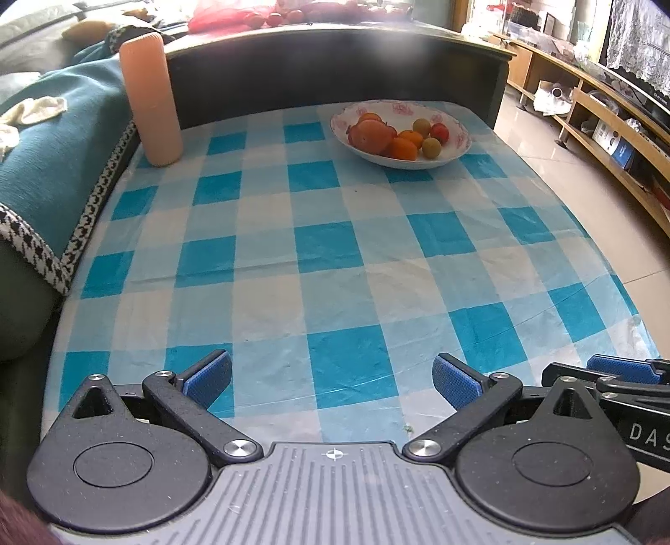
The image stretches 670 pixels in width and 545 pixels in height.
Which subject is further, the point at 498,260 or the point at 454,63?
the point at 454,63

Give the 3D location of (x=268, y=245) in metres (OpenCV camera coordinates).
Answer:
(-0.061, -0.035, 0.284)

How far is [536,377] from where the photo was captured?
0.20 metres

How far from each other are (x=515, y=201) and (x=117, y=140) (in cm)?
54.5

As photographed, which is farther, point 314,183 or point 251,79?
point 251,79

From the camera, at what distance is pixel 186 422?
0.07 m

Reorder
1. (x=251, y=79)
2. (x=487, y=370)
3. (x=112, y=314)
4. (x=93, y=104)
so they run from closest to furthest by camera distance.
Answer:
(x=487, y=370) → (x=112, y=314) → (x=93, y=104) → (x=251, y=79)

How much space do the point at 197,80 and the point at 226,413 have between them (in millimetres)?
465

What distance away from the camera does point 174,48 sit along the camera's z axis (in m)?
0.36

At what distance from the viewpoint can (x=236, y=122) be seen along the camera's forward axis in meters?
0.44

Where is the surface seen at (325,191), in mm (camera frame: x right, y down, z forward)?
(-9, -100, 331)

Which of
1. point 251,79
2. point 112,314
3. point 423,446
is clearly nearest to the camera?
point 423,446

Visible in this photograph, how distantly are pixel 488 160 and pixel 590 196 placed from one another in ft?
2.97

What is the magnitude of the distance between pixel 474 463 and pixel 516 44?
2.02m

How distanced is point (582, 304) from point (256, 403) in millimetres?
308

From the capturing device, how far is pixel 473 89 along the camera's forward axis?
1.497 feet

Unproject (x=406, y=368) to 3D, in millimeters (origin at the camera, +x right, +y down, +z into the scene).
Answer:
(52, 61, 213)

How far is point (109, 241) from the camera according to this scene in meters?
0.28

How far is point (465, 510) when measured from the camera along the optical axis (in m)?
0.04

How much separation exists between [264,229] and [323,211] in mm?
63

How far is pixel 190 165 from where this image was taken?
374 mm

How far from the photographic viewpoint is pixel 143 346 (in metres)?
0.22

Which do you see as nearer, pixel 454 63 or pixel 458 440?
pixel 458 440
